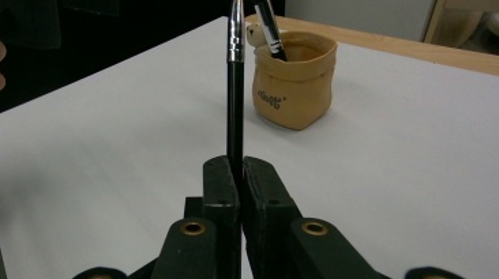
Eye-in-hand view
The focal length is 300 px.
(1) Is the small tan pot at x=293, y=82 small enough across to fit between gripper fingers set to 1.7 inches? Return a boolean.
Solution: false
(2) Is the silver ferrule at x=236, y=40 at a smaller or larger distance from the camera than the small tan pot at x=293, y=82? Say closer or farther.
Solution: closer
